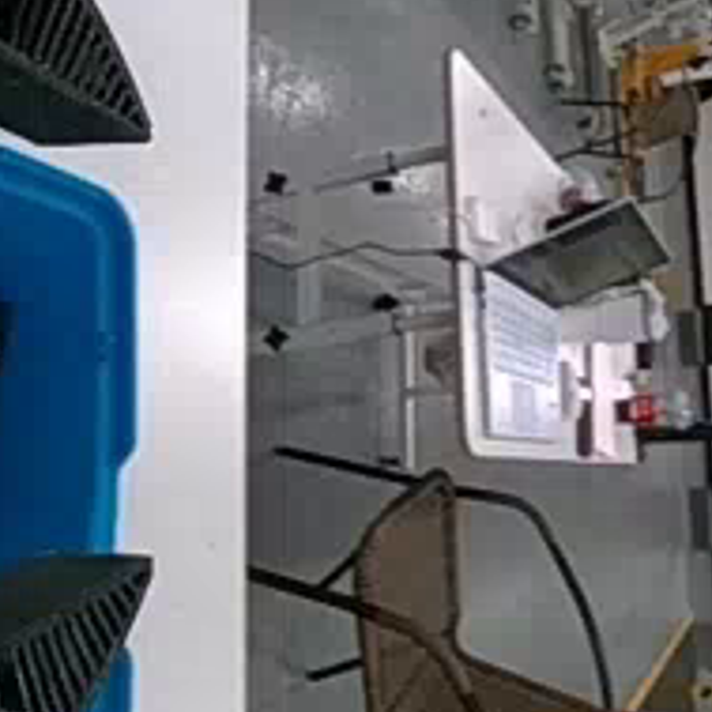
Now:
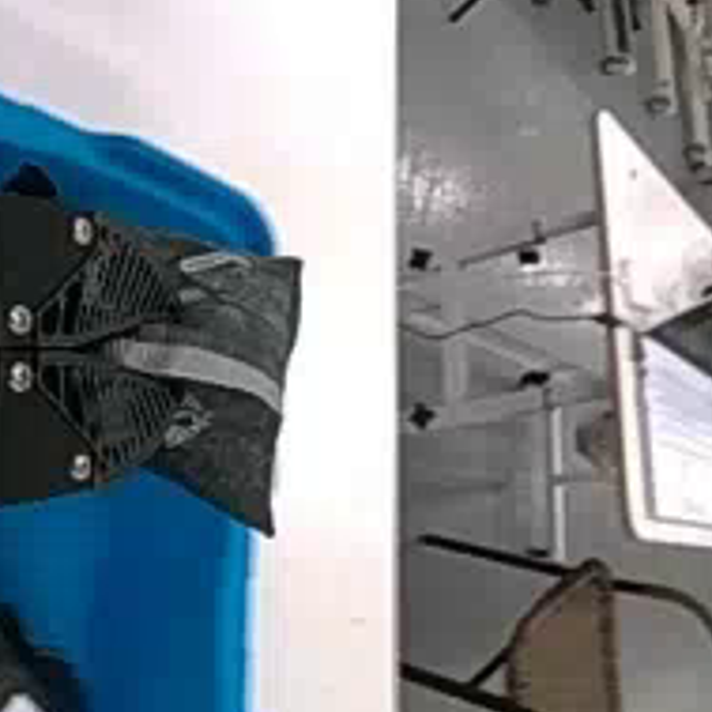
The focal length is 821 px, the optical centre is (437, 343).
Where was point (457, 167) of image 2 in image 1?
[317, 81]
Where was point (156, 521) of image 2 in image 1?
[29, 475]
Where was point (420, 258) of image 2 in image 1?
[275, 182]
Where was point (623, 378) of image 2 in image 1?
[464, 309]
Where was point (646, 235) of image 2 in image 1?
[492, 173]
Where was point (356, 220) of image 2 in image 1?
[208, 181]
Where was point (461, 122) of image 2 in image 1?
[322, 33]
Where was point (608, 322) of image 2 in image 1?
[452, 256]
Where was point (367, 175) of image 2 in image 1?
[219, 137]
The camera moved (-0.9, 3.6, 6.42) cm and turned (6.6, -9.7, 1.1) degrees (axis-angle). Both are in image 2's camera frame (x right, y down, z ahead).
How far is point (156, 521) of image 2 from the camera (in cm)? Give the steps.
Same point in image 1: (29, 475)
Lens distortion: small
Without the rotation = (29, 475) rotated by (-6.6, 9.7, -1.1) degrees = (186, 569)
Shift in y = 569 - 521 = 48 px
Pixels from centre = 569 - 343 = 226 px
Depth = (focal length * move down - pixels from centre * move ahead) / shift = (821 * 3.6 - 226 * 6.42) / 48 = (2955.6 - 1450.92) / 48 = 1504.68 / 48 = 31.3 cm
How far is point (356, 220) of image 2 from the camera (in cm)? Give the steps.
Same point in image 1: (208, 181)
Lens distortion: small
Without the rotation = (208, 181) rotated by (-6.6, 9.7, -1.1) degrees = (353, 284)
Shift in y = 284 - 220 = 64 px
Pixels from centre = 284 - 343 = -59 px
Depth = (focal length * move down - pixels from centre * move ahead) / shift = (821 * 3.6 - (-59) * 6.42) / 64 = (2955.6 - (-378.78)) / 64 = 3334.38 / 64 = 52.1 cm
